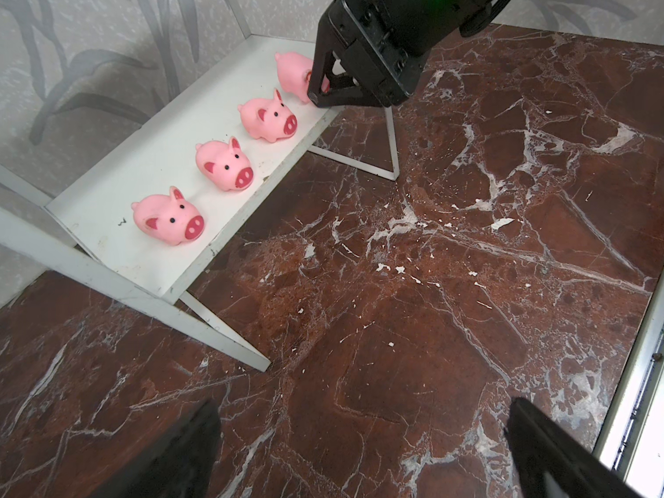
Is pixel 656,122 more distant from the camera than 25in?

no

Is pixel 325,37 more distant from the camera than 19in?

no

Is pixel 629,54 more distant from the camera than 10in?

yes

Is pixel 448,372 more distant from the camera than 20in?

no

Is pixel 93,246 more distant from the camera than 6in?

yes

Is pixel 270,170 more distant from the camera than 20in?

no

